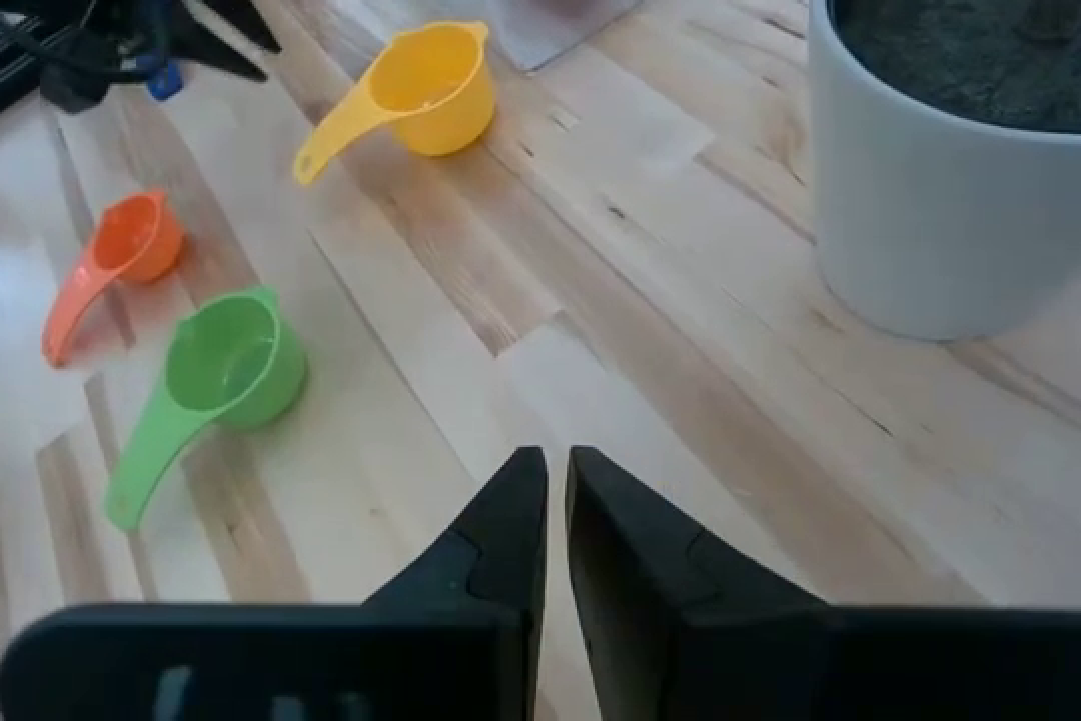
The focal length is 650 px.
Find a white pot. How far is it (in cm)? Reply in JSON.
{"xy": [971, 211], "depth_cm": 19.4}
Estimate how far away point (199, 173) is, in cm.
49.1
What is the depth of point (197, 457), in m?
0.369
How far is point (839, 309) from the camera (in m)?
0.299
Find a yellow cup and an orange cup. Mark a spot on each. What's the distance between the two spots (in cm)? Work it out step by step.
Yellow cup: at (451, 117), depth ≈ 38.6 cm
Orange cup: at (135, 247), depth ≈ 43.2 cm
Offset in the image plane ≈ 22.5 cm
Depth offset = 43.2 − 38.6 = 4.6 cm
Distance = √(offset in the image plane² + depth offset²) = √(22.5² + 4.6²) = 23.0 cm
